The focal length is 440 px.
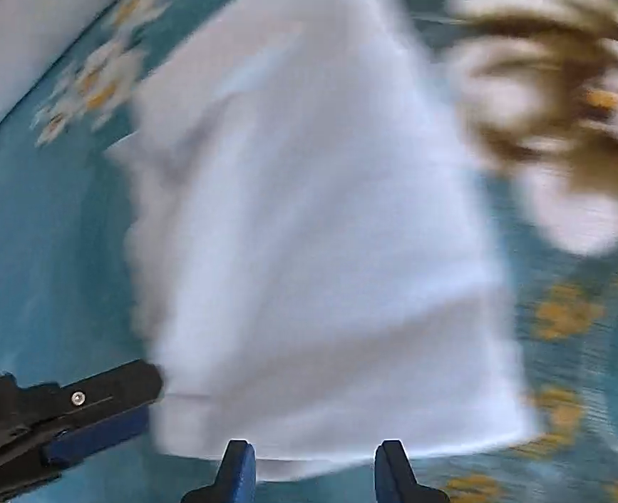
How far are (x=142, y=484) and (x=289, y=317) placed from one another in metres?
0.166

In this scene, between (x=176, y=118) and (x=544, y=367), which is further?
(x=176, y=118)

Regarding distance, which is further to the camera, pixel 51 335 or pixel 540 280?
pixel 51 335

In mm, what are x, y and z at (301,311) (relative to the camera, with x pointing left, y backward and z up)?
(3, -200, -27)

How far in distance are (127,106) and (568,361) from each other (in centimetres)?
32.2

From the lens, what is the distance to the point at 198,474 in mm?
226

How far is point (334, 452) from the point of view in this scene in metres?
0.182

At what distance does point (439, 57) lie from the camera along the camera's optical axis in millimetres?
188

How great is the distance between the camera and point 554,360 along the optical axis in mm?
152

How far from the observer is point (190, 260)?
0.750 ft

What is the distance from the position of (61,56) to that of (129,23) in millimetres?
125

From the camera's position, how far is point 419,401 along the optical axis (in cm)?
17.1

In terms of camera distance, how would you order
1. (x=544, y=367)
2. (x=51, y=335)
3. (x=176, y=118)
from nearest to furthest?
(x=544, y=367) < (x=176, y=118) < (x=51, y=335)

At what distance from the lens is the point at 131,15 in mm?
323

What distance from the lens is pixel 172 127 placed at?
0.832 ft

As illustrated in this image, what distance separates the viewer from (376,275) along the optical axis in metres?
0.189

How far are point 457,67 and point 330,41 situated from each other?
67mm

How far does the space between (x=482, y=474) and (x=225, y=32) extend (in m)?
0.272

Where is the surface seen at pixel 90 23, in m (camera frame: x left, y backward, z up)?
(0.215, -0.364, 0.244)

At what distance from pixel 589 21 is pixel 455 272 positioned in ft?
0.473

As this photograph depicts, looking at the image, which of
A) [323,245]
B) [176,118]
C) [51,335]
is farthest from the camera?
[51,335]

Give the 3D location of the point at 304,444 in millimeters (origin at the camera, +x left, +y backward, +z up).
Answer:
(2, -189, -89)
